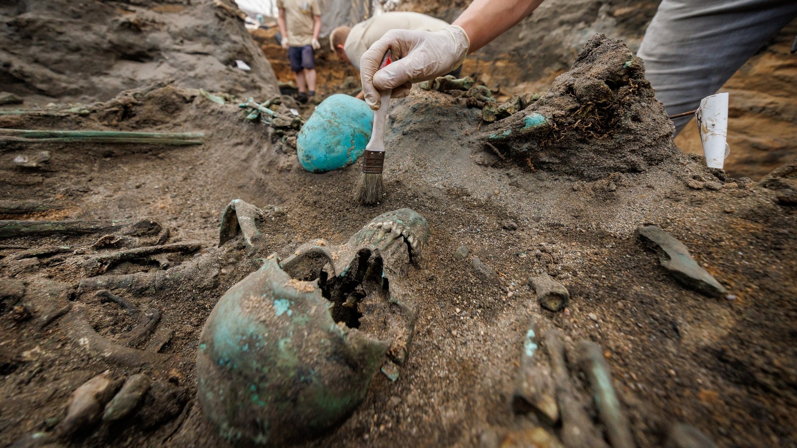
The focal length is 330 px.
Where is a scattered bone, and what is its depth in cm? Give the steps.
Pixel: (135, 254)
Edge pixels: (83, 266), (201, 244)
Span in pixels = sqrt((201 - 83)^2 + (266 - 244)^2) = 120 px
Actual span: about 12.4 cm
Depth = focal length * actual span / span in pixels = 330 * 12.4 / 120 = 34.1 cm
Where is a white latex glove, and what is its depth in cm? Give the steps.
Pixel: (410, 60)
Edge pixels: (362, 80), (467, 36)
Span in pixels = sqrt((467 - 362)^2 + (80 - 36)^2) = 114 px
Actual span: about 14.4 cm
Depth = focal length * actual span / span in pixels = 330 * 14.4 / 114 = 41.7 cm
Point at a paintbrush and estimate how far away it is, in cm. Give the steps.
Pixel: (374, 151)
Edge pixels: (368, 203), (389, 50)
Span in pixels = sqrt((389 - 368)^2 + (203 - 50)^2) = 154 px
Actual span: about 18.9 cm
Depth = focal length * actual span / span in pixels = 330 * 18.9 / 154 = 40.5 cm
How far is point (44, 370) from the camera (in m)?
0.243
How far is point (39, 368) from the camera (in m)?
0.243
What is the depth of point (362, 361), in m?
0.229
